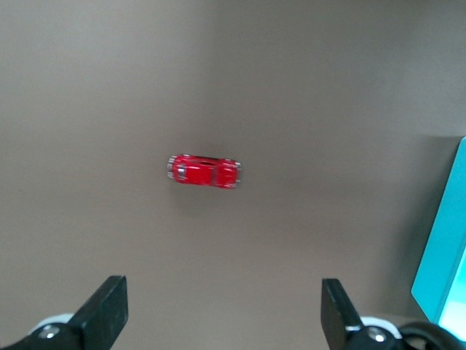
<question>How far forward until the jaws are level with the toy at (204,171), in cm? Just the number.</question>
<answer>34.7</answer>
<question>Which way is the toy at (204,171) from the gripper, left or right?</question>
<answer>left</answer>
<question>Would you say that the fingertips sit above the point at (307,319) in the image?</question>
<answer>yes</answer>
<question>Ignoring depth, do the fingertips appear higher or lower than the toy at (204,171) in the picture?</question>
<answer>lower</answer>
